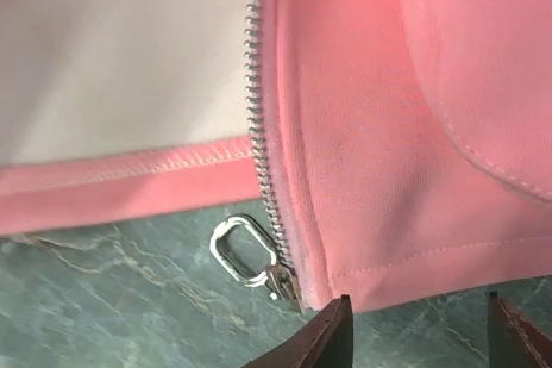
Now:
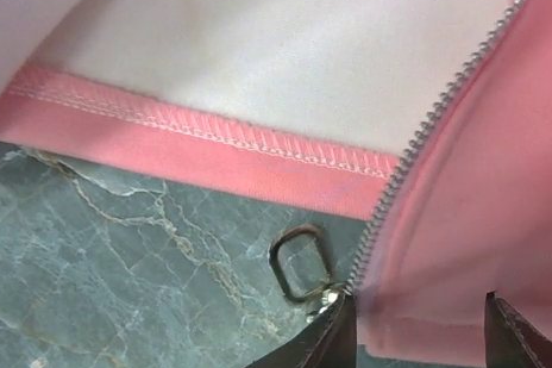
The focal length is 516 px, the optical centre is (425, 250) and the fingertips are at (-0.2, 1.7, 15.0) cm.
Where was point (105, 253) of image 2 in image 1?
[93, 301]
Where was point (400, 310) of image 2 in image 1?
[335, 267]
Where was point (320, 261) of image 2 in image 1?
[263, 247]
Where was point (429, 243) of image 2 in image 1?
[329, 194]
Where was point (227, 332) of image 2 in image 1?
[206, 338]
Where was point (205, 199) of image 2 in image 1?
[148, 228]
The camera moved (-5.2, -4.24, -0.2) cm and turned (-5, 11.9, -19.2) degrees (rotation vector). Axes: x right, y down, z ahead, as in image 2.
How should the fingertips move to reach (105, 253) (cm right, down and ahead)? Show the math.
Match in image 1: (93, 301)
Lens distortion: small
Corrected for the turn = (93, 301) rotated by (5, -11.9, 19.2) degrees = (-75, 109)
Parallax in x = -75 - 105 = -180 px
Pixels from centre = -75 - 425 = -500 px
Depth = (focal length * move right - pixels from centre * move ahead) / parallax = (516 * (-5.2) - (-500) * (-0.2)) / (-180) = (-2683.2 - 100) / (-180) = -2783.2 / (-180) = 15.5 cm
Right of the camera ≈ -9.8 cm
Down from the camera ≈ 0.1 cm
From the fingertips = (right, down, depth) - fingertips = (-9.8, 0.1, 15.5) - (-0.2, 1.7, 15.0) = (-9.6, -1.6, 0.5) cm
Between the fingers? no
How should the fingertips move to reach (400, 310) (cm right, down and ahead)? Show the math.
Match in image 1: (335, 267)
Lens distortion: small
Corrected for the turn = (335, 267) rotated by (5, -11.9, 19.2) degrees = (227, 171)
Parallax in x = 227 - 400 = -173 px
Pixels from centre = 227 - 425 = -198 px
Depth = (focal length * move right - pixels from centre * move ahead) / parallax = (516 * (-5.2) - (-198) * (-0.2)) / (-173) = (-2683.2 - 39.6) / (-173) = -2722.8 / (-173) = 15.7 cm
Right of the camera = (x - centre x) * depth / focal length = (400 - 425) * 15.7 / 516 = -0.8 cm
Down from the camera = (y - centre y) * depth / focal length = (310 - 250) * 15.7 / 516 = 1.8 cm
From the fingertips = (right, down, depth) - fingertips = (-0.8, 1.8, 15.7) - (-0.2, 1.7, 15.0) = (-0.6, 0.1, 0.7) cm
Between the fingers? yes
